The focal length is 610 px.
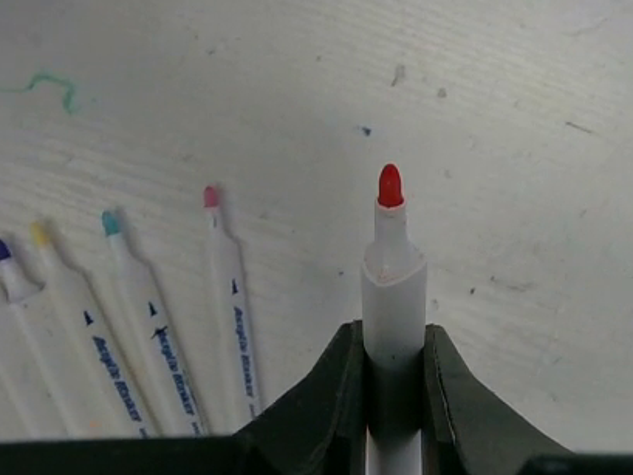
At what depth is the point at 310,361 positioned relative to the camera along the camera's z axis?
21.6 centimetres

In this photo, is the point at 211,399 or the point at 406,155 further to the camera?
the point at 211,399

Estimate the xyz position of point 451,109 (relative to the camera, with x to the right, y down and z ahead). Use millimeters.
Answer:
(44, -42, 196)

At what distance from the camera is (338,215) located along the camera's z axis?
0.205 m

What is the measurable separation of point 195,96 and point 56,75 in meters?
0.042

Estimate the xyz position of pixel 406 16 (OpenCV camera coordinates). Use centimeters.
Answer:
(2.9, -7.0, 19.1)

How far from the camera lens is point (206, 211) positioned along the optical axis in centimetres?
20.6

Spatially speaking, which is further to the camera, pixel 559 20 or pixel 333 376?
pixel 559 20

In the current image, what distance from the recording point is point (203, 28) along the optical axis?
0.194 m

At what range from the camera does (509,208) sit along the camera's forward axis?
202 millimetres

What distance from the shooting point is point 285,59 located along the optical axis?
19.5 cm

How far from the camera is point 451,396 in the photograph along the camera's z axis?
96mm

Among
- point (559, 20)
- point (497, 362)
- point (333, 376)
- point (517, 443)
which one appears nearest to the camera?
point (517, 443)

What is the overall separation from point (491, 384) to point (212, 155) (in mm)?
126

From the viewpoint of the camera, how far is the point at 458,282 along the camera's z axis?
0.208 meters

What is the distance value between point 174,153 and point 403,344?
112 mm

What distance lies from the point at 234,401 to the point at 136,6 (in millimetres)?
133

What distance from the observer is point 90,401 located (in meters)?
0.218

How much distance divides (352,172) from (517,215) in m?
0.059

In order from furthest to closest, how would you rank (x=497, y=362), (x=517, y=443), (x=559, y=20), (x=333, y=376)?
(x=497, y=362) → (x=559, y=20) → (x=333, y=376) → (x=517, y=443)

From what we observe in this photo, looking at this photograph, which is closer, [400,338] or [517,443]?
[517,443]

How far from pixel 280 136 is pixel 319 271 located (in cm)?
4.7

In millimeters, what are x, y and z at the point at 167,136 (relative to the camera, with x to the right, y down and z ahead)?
(-47, -32, 202)
